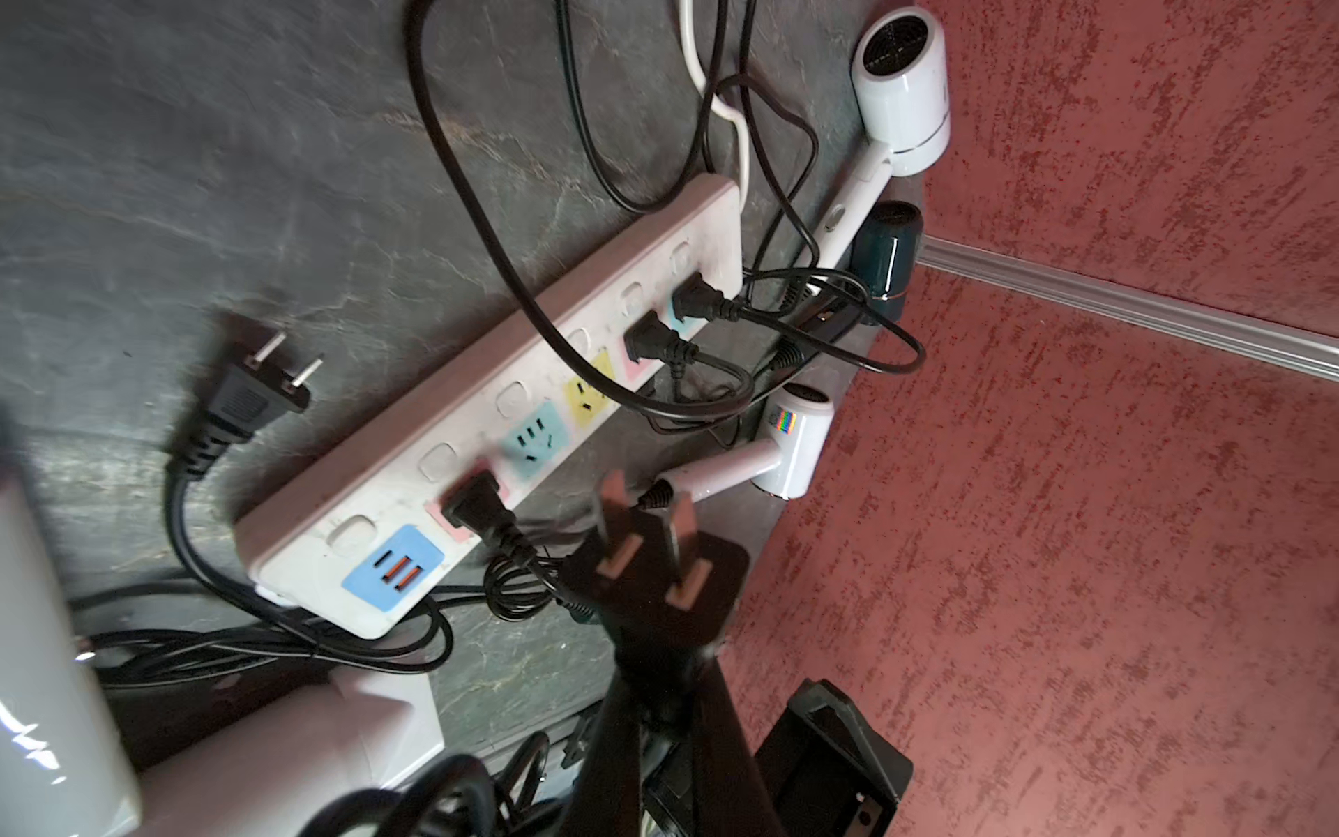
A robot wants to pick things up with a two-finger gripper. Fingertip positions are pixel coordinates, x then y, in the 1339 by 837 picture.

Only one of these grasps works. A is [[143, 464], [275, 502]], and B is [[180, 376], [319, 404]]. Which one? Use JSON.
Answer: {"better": "B", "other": "blocked"}

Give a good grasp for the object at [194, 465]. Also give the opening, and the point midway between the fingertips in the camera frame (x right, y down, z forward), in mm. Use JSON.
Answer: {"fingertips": [[156, 374], [294, 426]], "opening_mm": 42, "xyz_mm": [-152, -4, 166]}

